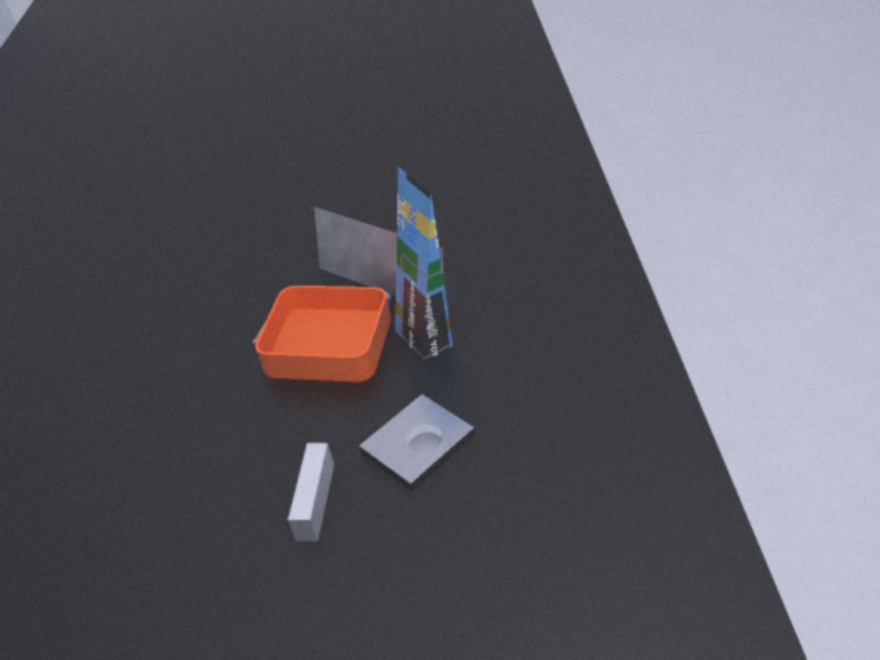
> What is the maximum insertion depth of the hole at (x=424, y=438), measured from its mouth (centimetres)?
1.0
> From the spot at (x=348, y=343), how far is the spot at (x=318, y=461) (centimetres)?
16.7
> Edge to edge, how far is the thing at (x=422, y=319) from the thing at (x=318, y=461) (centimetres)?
13.6
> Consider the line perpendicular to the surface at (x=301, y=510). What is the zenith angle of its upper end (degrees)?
1
